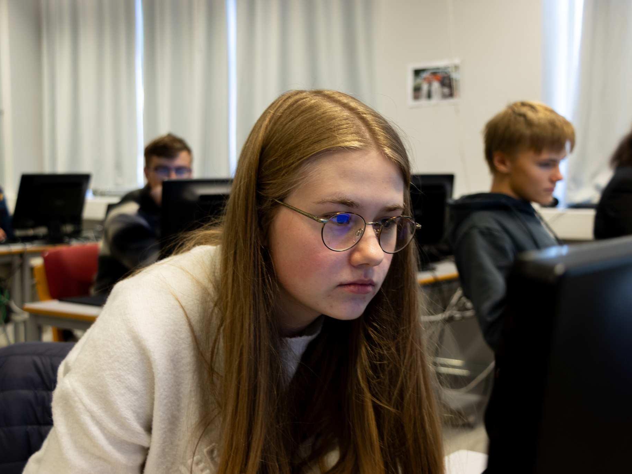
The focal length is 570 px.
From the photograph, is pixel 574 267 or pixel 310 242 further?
pixel 310 242

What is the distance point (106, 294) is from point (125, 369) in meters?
1.82

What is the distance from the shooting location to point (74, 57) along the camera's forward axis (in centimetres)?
587

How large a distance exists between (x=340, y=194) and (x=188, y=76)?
468 centimetres

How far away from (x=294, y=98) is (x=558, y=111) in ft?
10.1

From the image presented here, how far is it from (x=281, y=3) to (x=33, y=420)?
4175mm

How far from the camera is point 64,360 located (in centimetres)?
86

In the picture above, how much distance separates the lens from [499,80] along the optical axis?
3533 mm

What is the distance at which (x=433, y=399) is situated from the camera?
3.10 ft

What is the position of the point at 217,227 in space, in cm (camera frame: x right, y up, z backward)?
(-19, 2, -112)

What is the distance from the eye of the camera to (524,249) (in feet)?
6.19

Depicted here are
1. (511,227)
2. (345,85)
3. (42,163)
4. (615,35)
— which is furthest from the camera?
(42,163)

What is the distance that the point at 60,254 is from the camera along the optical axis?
2639mm

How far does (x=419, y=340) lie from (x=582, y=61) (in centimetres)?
306

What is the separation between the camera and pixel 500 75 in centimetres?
353

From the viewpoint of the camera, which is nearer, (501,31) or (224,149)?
(501,31)

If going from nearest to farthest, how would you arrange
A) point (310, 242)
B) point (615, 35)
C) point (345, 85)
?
point (310, 242), point (615, 35), point (345, 85)

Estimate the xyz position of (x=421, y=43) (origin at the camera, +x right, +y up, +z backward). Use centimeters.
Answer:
(69, 128, -381)

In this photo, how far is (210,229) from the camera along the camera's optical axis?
43.9 inches

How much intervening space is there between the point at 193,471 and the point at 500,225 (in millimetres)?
1373

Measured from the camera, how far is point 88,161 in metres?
5.79

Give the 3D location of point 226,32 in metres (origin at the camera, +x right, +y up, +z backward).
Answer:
(-0.76, 1.74, -4.85)

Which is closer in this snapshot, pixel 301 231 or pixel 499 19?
pixel 301 231
